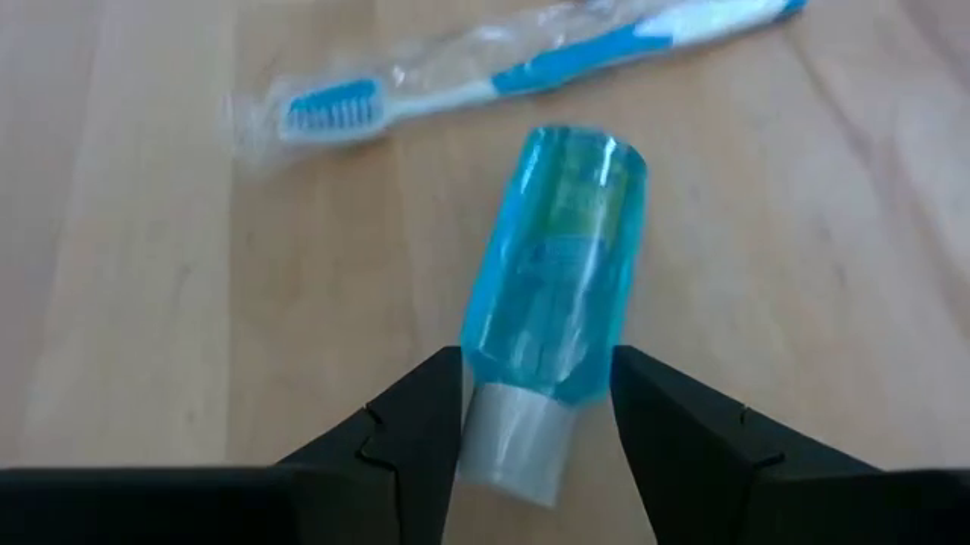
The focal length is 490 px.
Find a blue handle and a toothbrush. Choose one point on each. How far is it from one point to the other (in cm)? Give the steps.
Blue handle: at (567, 62), depth ≈ 15.0 cm
Toothbrush: at (338, 114), depth ≈ 14.0 cm
Difference in the image plane ≈ 7.0 cm
Depth difference = 15.0 − 14.0 = 1.0 cm
Distance = √(difference in the image plane² + depth difference²) = √(7.0² + 1.0²) = 7.1 cm
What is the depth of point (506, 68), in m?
0.15
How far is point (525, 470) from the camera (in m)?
0.10
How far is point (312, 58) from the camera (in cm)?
15.7
